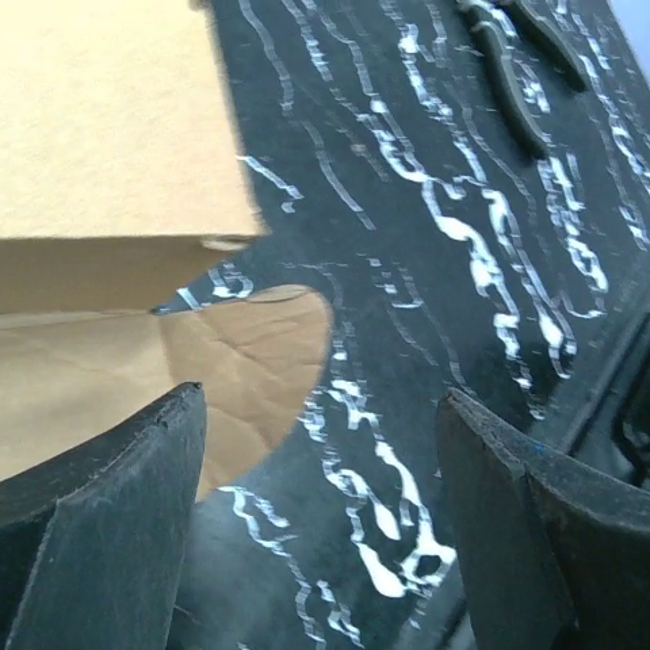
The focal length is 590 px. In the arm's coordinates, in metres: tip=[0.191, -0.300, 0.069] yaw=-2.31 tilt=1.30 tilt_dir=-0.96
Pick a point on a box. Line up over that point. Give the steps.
Box: pixel (10, 190)
Going straight down, the gripper lands at: (230, 426)
Gap right in the image: about -0.078 m
Gap up in the image: about 0.026 m
Image right, in the arm's axes = (cos(yaw), sin(yaw)) = (cos(-2.31), sin(-2.31)) = (-0.674, -0.739)
Image up, in the arm's axes = (-sin(yaw), cos(yaw)) = (0.739, -0.674)
Move = gap right * image right + gap up * image up = -0.078 * (-0.674, -0.739) + 0.026 * (0.739, -0.674) = (0.072, 0.040) m
New position = tip + move = (0.191, -0.300) + (0.072, 0.040) = (0.263, -0.260) m
Length of the move = sqrt(0.072^2 + 0.040^2) = 0.082 m
Already lined up (within 0.02 m)? 0.082 >= 0.02, so no
